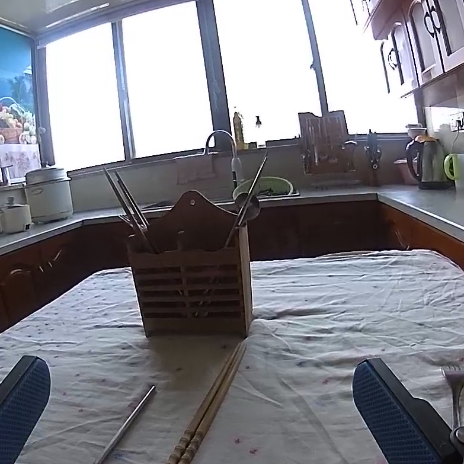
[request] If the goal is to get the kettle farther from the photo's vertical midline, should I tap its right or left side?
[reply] left
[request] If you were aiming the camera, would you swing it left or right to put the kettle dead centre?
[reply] right
